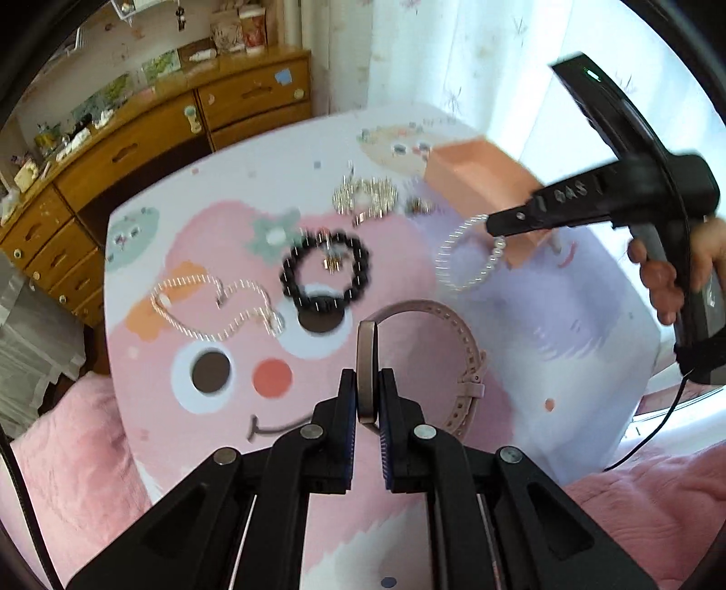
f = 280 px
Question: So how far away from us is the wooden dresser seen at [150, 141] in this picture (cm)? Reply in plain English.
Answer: Looks like 49.5 cm.

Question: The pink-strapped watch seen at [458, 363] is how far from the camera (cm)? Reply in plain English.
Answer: Around 22.9 cm.

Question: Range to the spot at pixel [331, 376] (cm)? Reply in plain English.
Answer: It's roughly 22.0 cm from the lens.

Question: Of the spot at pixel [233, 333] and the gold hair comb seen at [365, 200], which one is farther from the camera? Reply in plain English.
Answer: The farther one is the gold hair comb seen at [365, 200].

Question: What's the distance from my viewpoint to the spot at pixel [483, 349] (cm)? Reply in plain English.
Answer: Around 23.6 cm.

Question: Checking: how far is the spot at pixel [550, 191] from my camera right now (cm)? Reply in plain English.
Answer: About 11.3 cm from the camera.

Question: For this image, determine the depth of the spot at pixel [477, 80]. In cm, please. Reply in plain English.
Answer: Close to 34.8 cm.

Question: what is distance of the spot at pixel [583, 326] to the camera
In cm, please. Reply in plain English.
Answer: About 25.2 cm from the camera.

